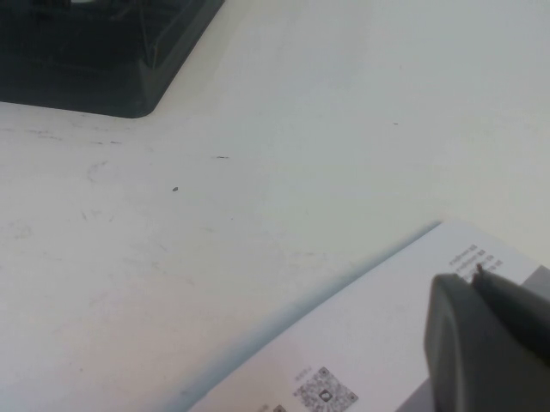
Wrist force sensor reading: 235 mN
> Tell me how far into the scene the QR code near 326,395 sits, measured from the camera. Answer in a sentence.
It's roughly 8.9 inches from the lens.
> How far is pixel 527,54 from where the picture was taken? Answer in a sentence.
That's 21.0 inches.
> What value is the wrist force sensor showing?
The wrist force sensor reads 235 mN.
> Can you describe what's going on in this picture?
The camera looks down at a pale, scuffed tabletop with a few dark specks on it. A black object sits in the top left corner, and a flat white printed item lies toward the bottom right. A dark, blurry shape, probably part of the gripper, pokes in at the lower right edge.
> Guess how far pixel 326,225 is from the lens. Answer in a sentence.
I'd estimate 12.8 inches.
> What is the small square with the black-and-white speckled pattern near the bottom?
It looks like a QR code printed on a white surface.
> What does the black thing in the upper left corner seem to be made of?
Shiny black plastic, it seems.
